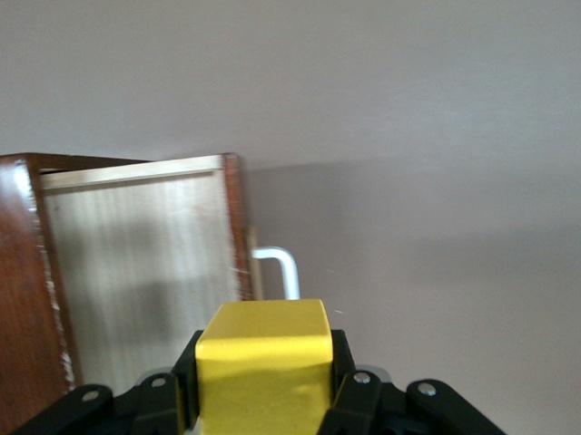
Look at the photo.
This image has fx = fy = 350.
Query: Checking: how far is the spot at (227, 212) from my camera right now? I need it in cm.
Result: 25.0 centimetres
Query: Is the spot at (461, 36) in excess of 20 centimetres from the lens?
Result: yes
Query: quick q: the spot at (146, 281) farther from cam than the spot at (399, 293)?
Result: no
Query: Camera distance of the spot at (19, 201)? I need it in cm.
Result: 22.6 centimetres
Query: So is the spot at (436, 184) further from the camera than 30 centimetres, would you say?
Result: yes
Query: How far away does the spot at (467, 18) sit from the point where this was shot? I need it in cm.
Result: 39.4 centimetres
